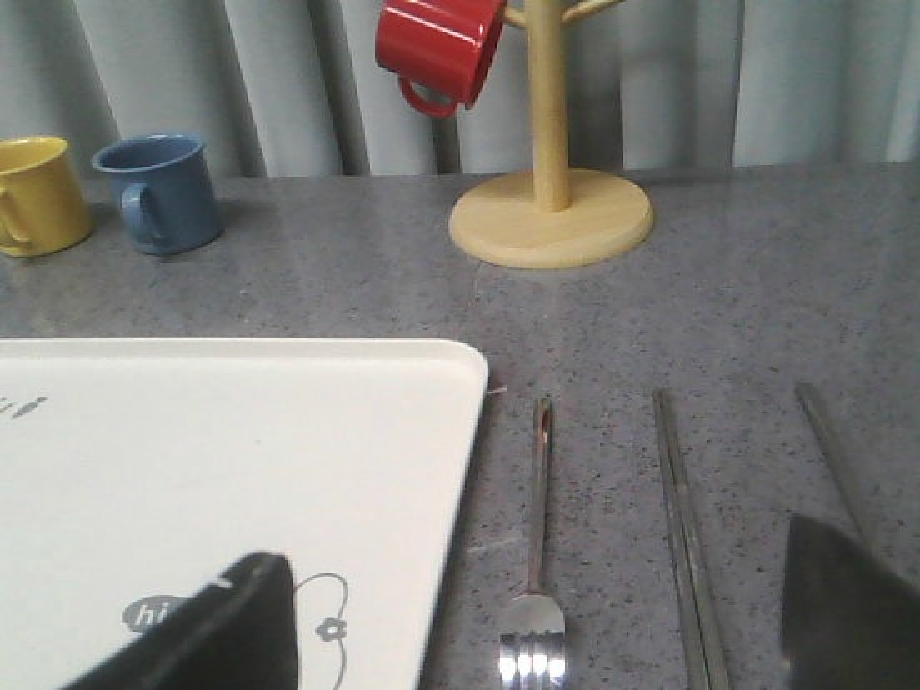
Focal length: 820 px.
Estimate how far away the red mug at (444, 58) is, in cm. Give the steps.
Physical size ~ 7.4 cm
Edge pixels: (377, 58), (492, 58)
Size in the image = 492 - 377 = 115 px
Distance = focal length * physical size / size in the image = 820 * 7.4 / 115 = 52.8 cm
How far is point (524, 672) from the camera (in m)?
0.291
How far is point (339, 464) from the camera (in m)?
0.395
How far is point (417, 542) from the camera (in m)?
0.351
